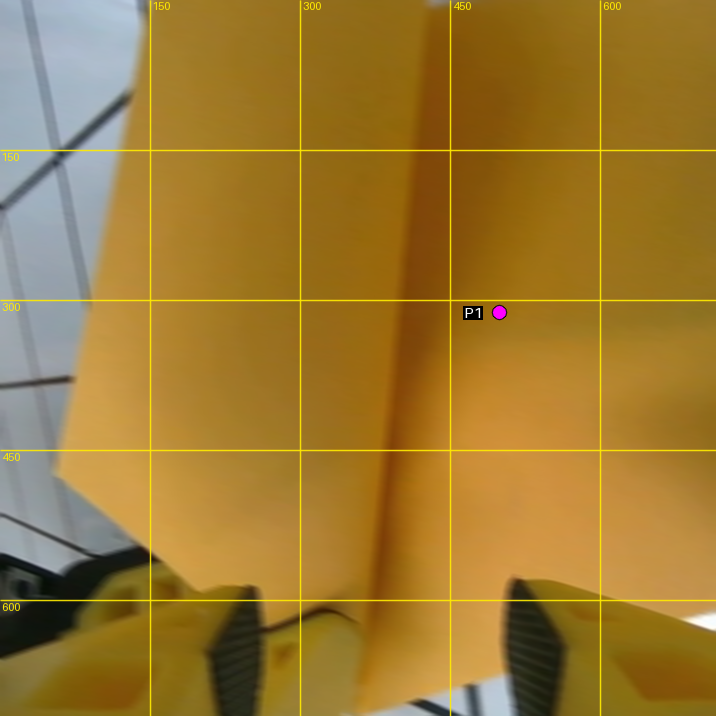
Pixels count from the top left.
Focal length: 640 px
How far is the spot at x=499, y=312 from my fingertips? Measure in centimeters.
~6.9 centimeters
